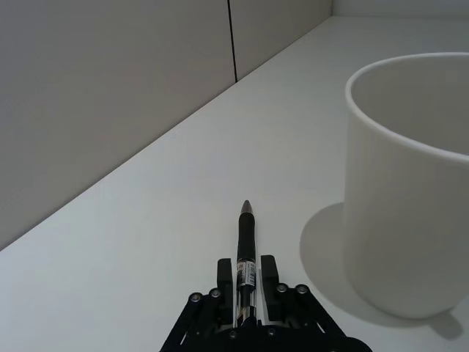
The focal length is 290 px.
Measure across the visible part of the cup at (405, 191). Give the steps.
True size ~ 12.7 cm
Edge pixels: (405, 56), (405, 317)
Size in pixels = 317 - 56 = 261 px
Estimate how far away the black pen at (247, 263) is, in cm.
17.7
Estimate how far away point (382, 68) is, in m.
0.121
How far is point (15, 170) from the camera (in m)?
0.213
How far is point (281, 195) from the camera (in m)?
0.234
